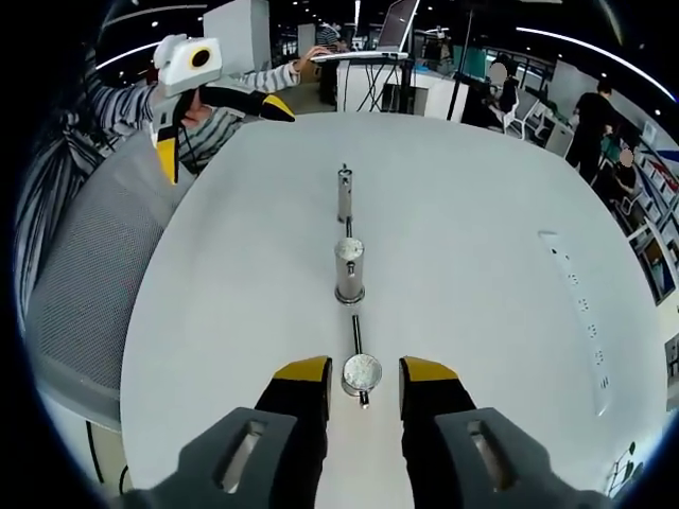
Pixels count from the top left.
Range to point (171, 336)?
16.1 cm
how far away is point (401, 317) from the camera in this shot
18.8 cm
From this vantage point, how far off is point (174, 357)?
15.0 cm
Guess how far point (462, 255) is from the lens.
23.0 cm
